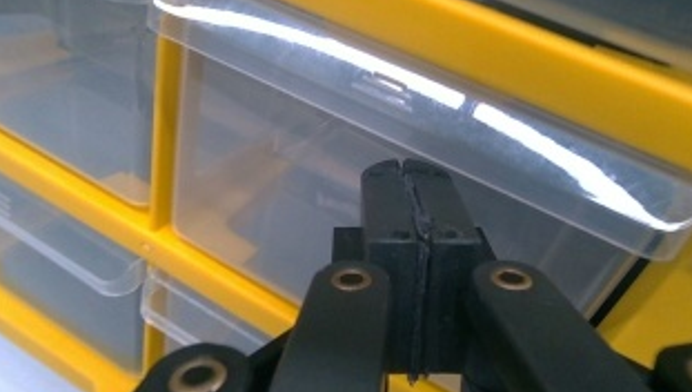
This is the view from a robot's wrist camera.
**Question:** What depth would a depth sensor at the camera report for the surface at (136, 165)?
1) 7.4cm 2) 14.5cm 3) 3.7cm 4) 1.9cm
**Answer:** 2)

**Question:** How far does the camera sit from the surface at (617, 319)?
1) 5.1cm 2) 9.7cm 3) 2.7cm 4) 1.4cm
**Answer:** 2)

**Question:** Which has the lower depth value, the surface at (277, 159) or the surface at (156, 206)?
1) the surface at (277, 159) 2) the surface at (156, 206)
**Answer:** 1)

**Question:** Estimate the distance from the camera to the surface at (686, 141).
1) 15.8cm 2) 3.7cm 3) 7.6cm
**Answer:** 3)

**Question:** Between the surface at (372, 125) and the surface at (428, 312), what's the distance?
1) 16.3cm 2) 34.6cm 3) 3.6cm 4) 7.6cm
**Answer:** 3)

